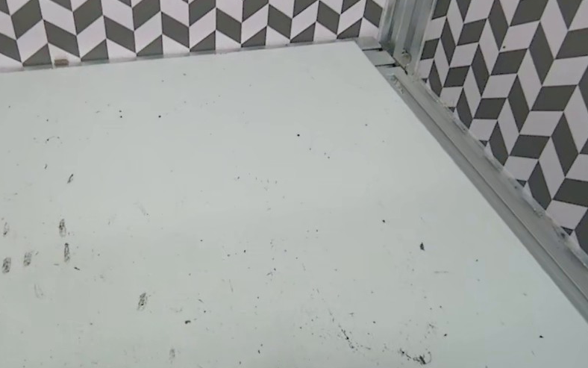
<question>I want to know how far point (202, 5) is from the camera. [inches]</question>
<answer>16.8 inches</answer>
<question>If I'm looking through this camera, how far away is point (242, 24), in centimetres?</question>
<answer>45.1 centimetres</answer>
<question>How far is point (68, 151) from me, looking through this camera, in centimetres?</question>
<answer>32.1 centimetres</answer>
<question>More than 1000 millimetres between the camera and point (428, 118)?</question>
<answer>no</answer>
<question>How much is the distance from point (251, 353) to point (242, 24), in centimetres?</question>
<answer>29.9 centimetres</answer>
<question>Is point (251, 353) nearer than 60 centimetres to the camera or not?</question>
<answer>yes</answer>
